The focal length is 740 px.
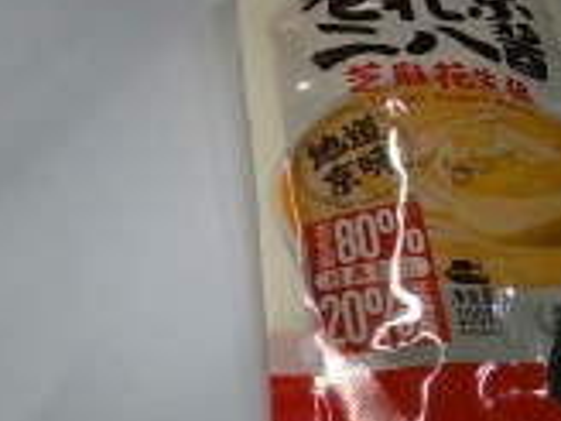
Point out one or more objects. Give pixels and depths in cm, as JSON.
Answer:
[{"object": "pouch", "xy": [419, 189], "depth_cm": 15.7}]

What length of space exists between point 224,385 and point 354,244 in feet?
0.12

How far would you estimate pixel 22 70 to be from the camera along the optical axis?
180 millimetres

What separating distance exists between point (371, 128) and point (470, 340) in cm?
5.0

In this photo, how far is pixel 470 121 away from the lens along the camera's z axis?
6.69 inches

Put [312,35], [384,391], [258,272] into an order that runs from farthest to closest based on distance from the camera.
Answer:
[312,35]
[258,272]
[384,391]

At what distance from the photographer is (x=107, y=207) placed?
16.1cm

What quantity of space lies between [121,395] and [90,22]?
4.13 inches

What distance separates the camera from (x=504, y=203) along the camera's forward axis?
0.16 metres

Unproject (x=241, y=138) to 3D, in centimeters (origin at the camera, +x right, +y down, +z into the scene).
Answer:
(-1.0, -1.7, 18.1)

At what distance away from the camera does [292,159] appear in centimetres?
16.5

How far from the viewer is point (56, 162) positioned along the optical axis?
0.17 m

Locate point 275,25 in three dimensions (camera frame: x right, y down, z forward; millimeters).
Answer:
(-2, -45, 186)

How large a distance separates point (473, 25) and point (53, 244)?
11.5 centimetres

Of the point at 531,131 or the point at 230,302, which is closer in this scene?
the point at 230,302

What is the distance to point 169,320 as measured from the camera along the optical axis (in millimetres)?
149

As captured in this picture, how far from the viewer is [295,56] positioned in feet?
0.59

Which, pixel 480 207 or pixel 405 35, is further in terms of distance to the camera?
pixel 405 35
